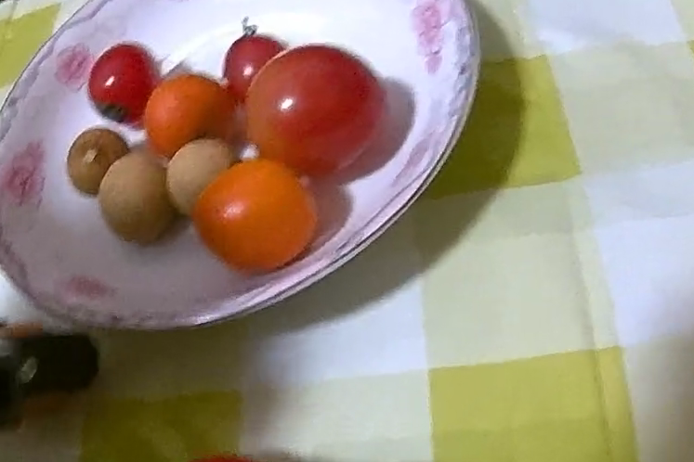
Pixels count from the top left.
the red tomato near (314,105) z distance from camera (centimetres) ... 19.0
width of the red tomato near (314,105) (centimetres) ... 3.9
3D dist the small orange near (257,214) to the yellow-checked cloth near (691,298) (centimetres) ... 12.7
